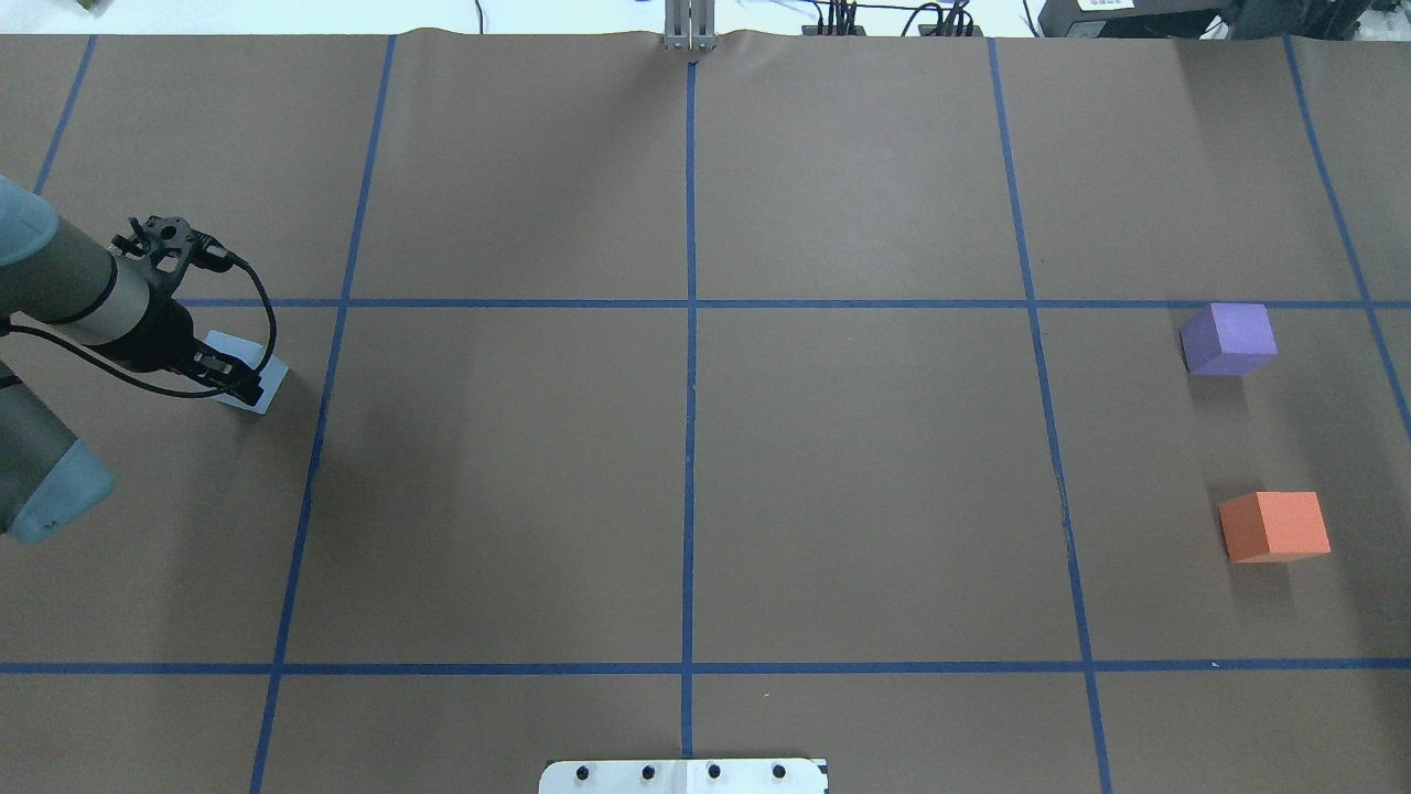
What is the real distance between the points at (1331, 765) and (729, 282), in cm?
77.0
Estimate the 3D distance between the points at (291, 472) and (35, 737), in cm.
31.8
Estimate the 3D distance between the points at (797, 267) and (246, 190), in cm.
67.9
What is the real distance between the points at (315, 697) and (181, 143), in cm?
71.1
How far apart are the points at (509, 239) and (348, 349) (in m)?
0.22
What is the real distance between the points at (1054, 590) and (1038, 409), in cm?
19.7
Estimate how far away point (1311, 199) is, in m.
0.97
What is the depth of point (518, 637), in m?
0.77
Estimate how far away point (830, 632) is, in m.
0.77
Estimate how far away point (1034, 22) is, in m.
1.19
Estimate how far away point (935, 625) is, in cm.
77.7
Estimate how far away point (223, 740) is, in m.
0.73
